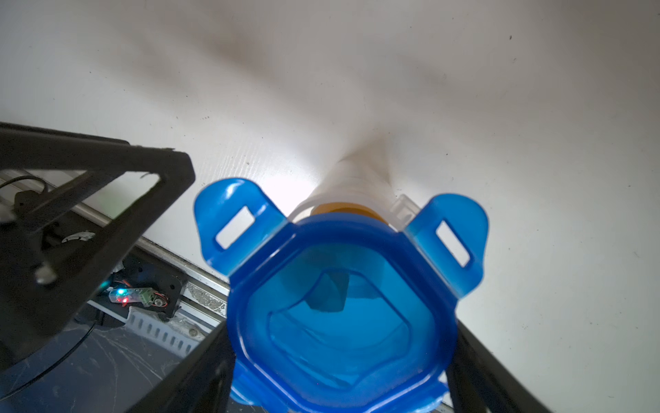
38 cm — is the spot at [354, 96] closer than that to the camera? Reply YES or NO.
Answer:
YES
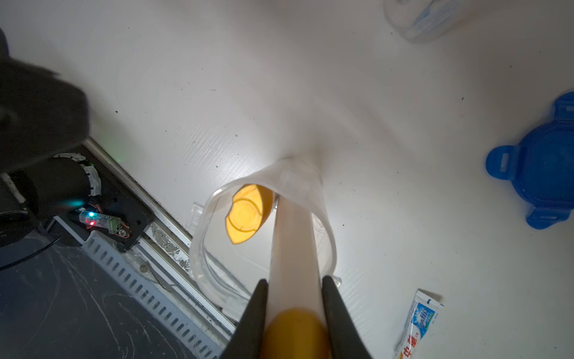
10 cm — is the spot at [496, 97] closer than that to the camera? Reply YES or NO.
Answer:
NO
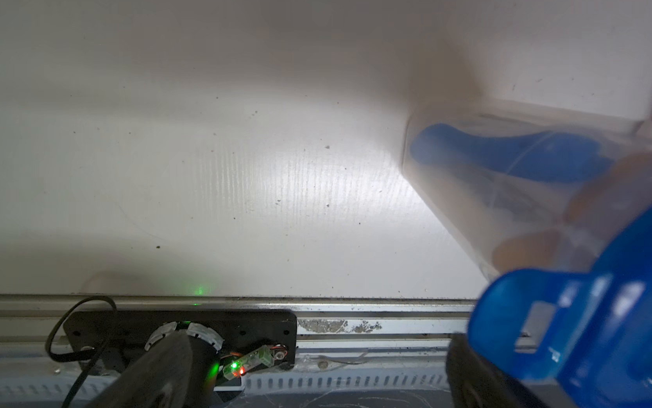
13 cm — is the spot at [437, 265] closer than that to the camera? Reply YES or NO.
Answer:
NO
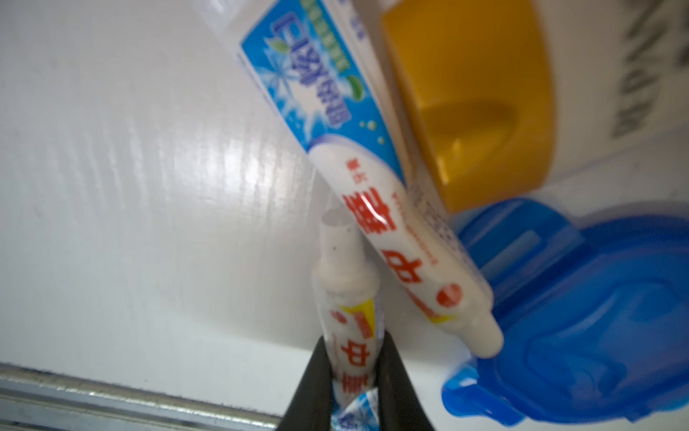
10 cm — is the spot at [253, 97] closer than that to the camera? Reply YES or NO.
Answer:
YES
